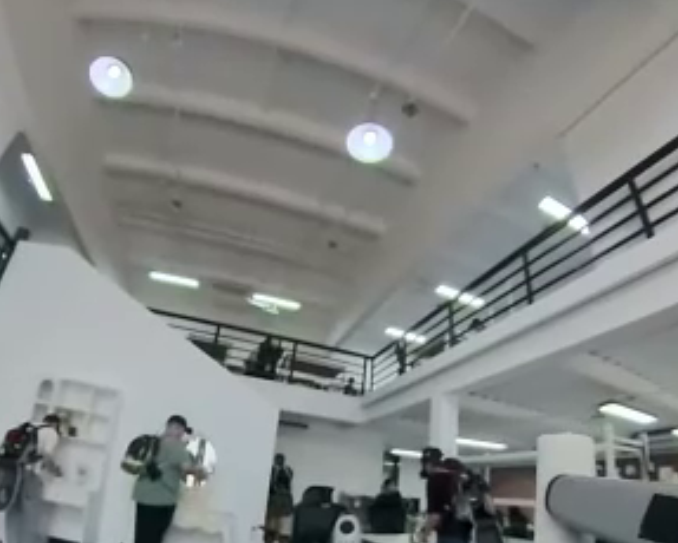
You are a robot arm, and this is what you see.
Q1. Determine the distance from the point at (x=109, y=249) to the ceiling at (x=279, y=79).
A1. 5.16 meters

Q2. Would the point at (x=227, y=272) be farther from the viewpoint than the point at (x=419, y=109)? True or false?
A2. true

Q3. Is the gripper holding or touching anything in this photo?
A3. No, nothing can be seen held or touched by a gripper.

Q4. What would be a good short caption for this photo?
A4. People in a two-level white interior

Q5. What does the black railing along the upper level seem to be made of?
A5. Painted metal

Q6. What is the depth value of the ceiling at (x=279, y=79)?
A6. 5.27 meters

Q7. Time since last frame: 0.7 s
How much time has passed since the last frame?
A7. 0.7 s have passed since the last frame.

